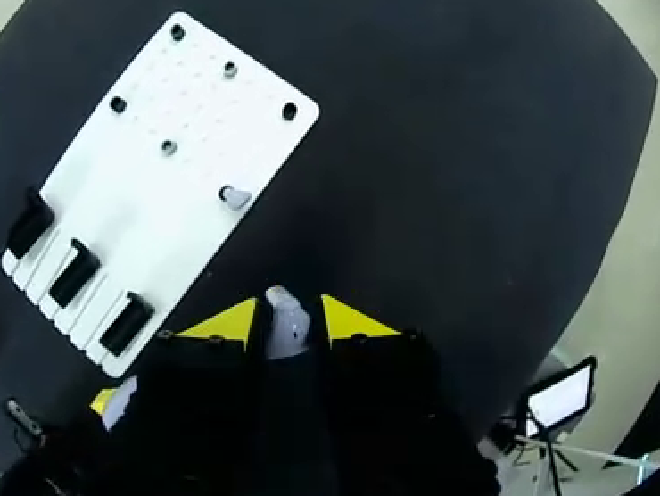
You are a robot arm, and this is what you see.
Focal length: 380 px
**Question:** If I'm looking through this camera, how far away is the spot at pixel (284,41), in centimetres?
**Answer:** 28.0 centimetres

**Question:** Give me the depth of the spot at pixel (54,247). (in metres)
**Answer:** 0.265 metres

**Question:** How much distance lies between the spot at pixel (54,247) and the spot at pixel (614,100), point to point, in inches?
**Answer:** 24.0 inches

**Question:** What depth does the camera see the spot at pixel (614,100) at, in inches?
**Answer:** 13.1 inches

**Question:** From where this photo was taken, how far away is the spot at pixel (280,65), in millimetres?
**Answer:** 281 millimetres

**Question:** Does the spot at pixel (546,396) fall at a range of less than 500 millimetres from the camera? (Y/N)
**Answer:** N

